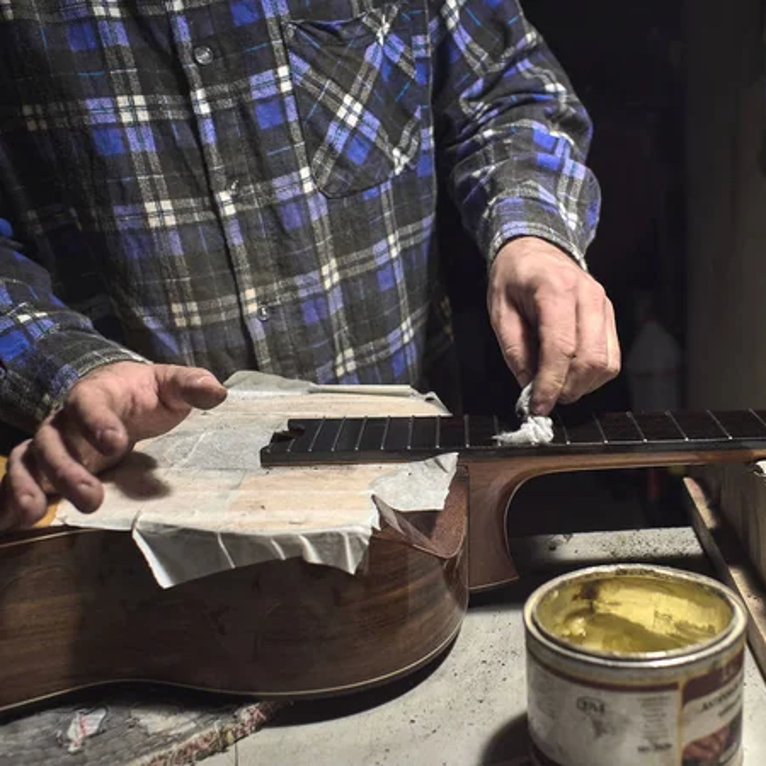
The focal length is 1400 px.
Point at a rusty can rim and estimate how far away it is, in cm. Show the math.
Pixel: (639, 656)
Edge pixels: (525, 617), (746, 618)
Span in pixels = √((746 - 525)² + (618 - 617)²) = 221 px
Real span ≈ 11.7 cm
Distance from the camera = focal length · real span / span in pixels = 1400 · 11.7 / 221 = 74.1 cm
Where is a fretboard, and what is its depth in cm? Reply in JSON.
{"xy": [588, 433], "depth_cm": 97.2}
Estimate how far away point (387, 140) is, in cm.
118.3
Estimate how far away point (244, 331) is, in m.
1.148
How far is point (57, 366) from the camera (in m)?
0.983
